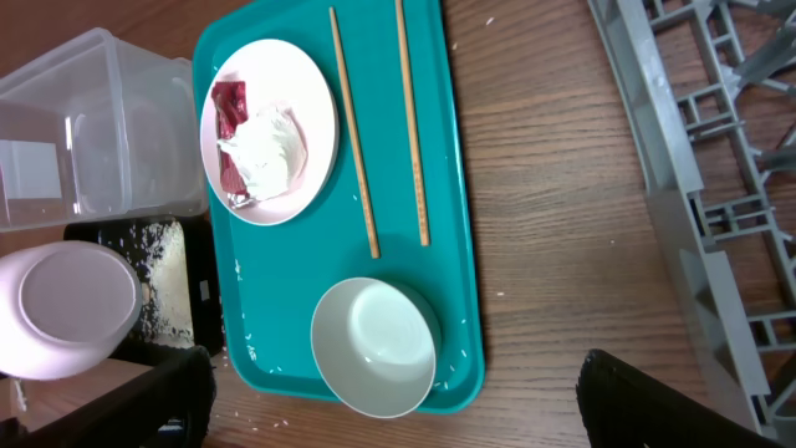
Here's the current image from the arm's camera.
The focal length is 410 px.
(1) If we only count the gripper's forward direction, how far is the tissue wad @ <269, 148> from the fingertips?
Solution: Estimated 30.8cm.
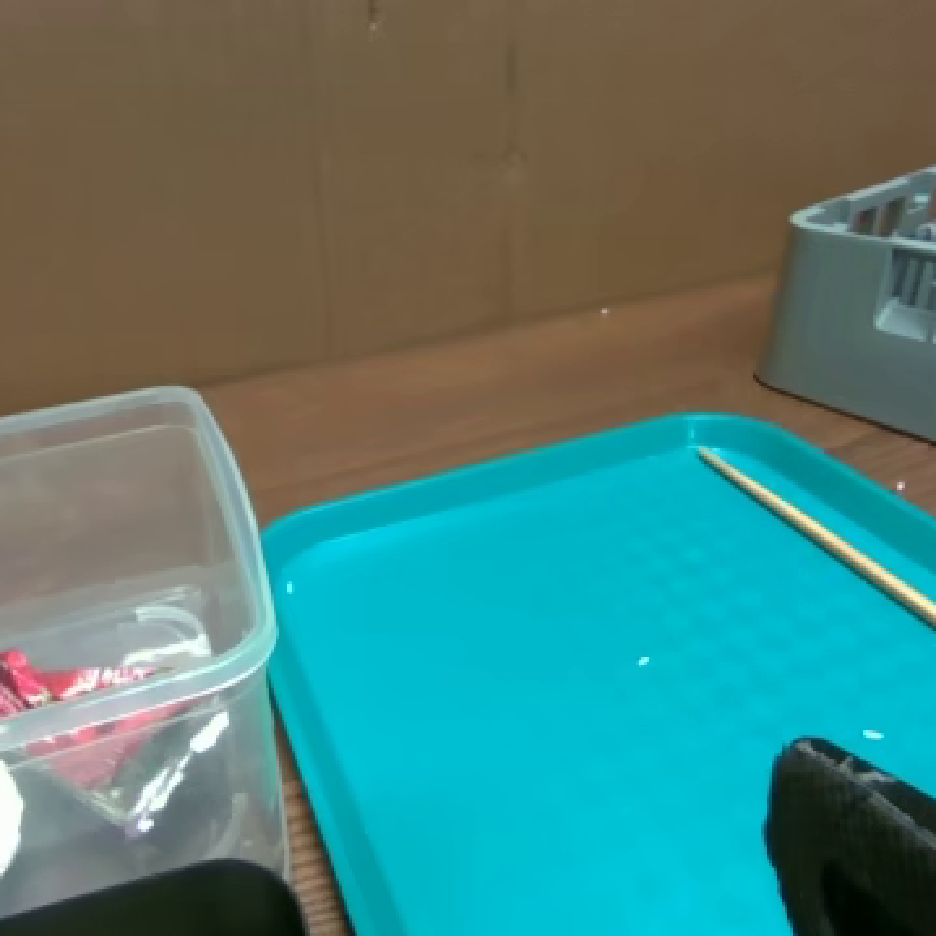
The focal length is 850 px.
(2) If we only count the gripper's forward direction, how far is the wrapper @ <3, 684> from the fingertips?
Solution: Estimated 19.8cm.
